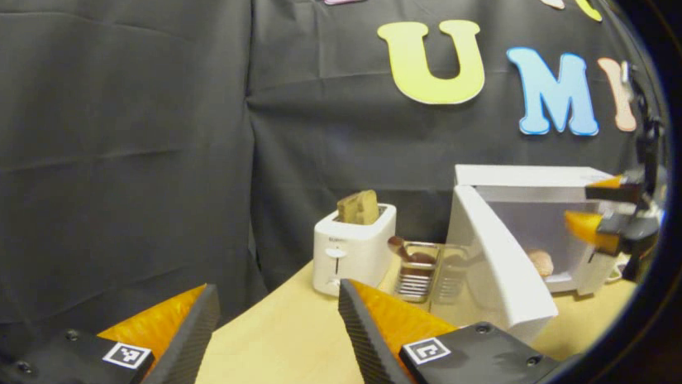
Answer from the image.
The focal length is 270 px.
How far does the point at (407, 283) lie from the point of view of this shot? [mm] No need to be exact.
about 504mm
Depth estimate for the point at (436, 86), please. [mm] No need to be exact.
about 729mm
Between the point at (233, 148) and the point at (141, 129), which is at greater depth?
the point at (233, 148)
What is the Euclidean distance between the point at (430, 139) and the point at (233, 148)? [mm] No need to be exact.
about 632mm
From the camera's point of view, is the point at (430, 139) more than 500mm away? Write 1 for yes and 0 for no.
1
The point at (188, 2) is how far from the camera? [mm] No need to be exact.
about 556mm
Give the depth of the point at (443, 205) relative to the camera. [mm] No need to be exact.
about 786mm
